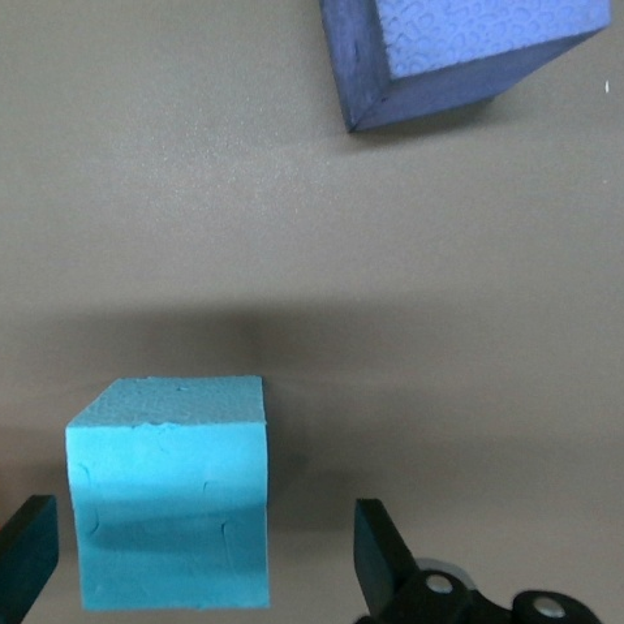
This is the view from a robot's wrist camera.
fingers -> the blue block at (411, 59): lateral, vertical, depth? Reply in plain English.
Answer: 56 millimeters right, 134 millimeters up and 18 millimeters back in the gripper frame.
